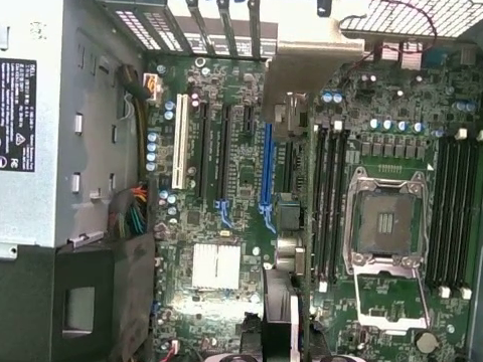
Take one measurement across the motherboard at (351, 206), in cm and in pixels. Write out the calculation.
True size ≈ 30.7 cm
Edge pixels: (154, 196), (478, 213)
Size in pixels = √((478 - 154)² + (213 - 196)²) = 324 px
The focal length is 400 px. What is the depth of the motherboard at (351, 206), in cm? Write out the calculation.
Depth = focal length · true size / size in pixels = 400 · 30.7 / 324 = 37.9 cm
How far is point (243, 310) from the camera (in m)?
0.384
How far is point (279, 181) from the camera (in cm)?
37.3
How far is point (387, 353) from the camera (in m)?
0.387
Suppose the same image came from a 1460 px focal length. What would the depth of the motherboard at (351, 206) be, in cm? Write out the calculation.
Depth = focal length · true size / size in pixels = 1460 · 30.7 / 324 = 138.3 cm
